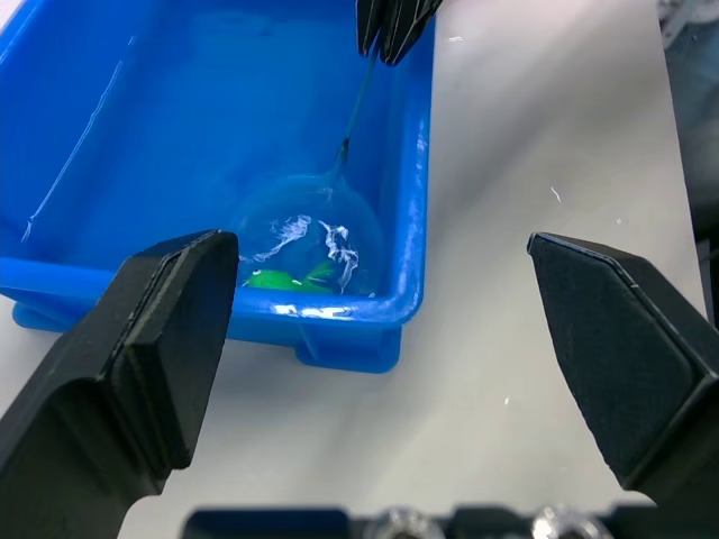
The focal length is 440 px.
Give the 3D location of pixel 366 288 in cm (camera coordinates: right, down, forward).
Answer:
(0.4, 0.9, 20.8)

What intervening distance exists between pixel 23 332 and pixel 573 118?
0.335 m

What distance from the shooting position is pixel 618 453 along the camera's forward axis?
69mm

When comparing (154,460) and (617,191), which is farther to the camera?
(617,191)

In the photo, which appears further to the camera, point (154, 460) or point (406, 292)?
point (406, 292)

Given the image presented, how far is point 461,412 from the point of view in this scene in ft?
0.652

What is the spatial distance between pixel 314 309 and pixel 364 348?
2.40 inches

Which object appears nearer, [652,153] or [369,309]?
[369,309]

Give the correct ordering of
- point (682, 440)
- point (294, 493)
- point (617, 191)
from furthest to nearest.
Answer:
1. point (617, 191)
2. point (294, 493)
3. point (682, 440)

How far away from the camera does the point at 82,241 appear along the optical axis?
22.4 centimetres

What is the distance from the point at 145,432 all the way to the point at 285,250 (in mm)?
156

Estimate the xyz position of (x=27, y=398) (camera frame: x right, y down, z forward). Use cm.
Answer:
(-3.9, 1.5, 5.1)

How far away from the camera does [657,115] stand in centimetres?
28.3

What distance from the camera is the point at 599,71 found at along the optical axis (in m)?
0.303

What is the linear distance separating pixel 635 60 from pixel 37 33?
0.363 metres

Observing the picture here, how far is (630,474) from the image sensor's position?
66 mm

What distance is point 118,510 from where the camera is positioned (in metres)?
0.061

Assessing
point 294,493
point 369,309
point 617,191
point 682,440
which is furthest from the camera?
point 617,191

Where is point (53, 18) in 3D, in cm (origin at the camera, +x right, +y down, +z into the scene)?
(-15.0, -12.3, 21.6)

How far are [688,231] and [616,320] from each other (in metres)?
0.229

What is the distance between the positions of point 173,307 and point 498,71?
0.309 m

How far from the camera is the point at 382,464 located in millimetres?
192

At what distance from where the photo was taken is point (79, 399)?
0.174 feet
